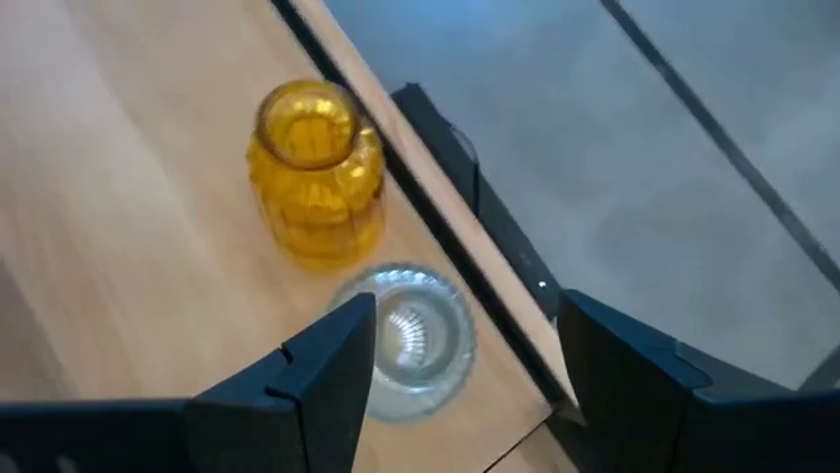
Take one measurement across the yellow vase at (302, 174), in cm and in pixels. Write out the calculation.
True span ≈ 5.0 cm
Opposite edges: (250, 174), (382, 174)
Span in pixels = 382 - 250 = 132 px
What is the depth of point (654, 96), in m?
1.44
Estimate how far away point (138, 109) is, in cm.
24.9
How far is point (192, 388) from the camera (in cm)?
21.7
